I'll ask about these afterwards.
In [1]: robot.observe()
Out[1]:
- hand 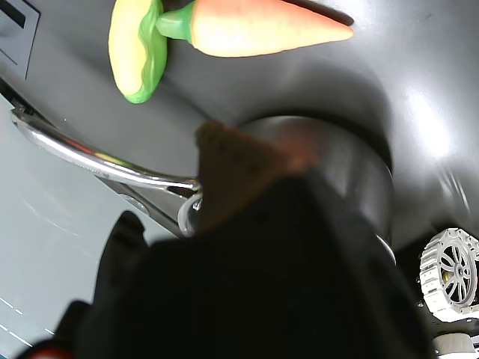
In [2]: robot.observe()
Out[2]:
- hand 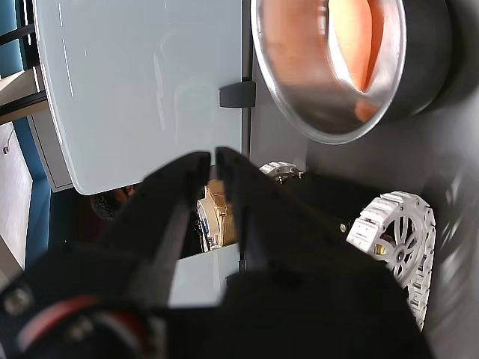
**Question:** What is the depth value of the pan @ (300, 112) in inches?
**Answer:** 12.4 inches

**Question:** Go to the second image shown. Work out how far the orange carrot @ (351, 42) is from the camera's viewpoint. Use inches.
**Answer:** 12.0 inches

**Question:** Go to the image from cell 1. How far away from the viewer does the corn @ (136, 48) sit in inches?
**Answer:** 9.1 inches

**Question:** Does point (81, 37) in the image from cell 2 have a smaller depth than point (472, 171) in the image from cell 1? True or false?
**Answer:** false

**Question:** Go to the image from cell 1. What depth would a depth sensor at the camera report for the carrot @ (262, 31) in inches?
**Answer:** 7.6 inches

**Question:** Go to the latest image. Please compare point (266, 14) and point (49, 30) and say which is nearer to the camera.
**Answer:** point (266, 14)

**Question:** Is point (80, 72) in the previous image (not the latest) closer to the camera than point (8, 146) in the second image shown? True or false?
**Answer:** true

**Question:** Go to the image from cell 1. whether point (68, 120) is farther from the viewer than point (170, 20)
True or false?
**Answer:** true

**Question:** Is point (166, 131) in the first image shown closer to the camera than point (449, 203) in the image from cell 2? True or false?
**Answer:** false

